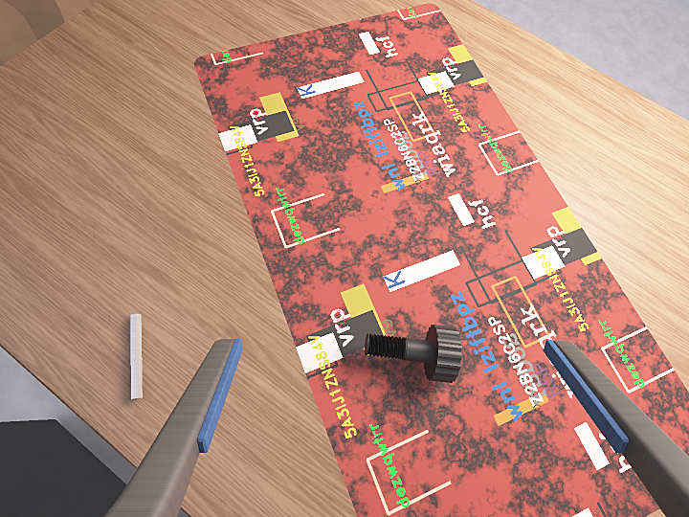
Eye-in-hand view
Q1. Forward gap along the approach axis between gripper tips and the driver bit (cm)?
A1. approximately 17.4 cm

Q2. Is the closest approach of the TCP's axis to the spot at (349, 170) within 4.5 cm?
A2. yes

Q3. Measure the sideways offset of the bolt from the jaws. I need it in cm.
A3. 5.8 cm right

